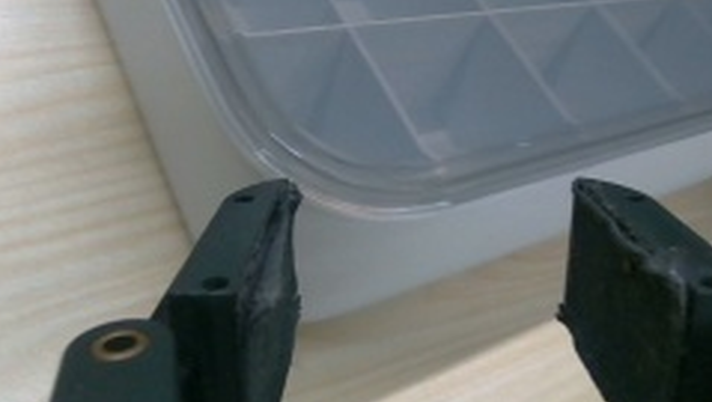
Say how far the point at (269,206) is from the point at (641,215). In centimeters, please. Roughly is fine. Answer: Close to 5 centimeters.
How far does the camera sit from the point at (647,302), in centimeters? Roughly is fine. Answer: I'd estimate 8 centimeters.
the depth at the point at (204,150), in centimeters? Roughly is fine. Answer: The depth is 18 centimeters.
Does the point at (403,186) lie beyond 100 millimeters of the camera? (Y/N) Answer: Y
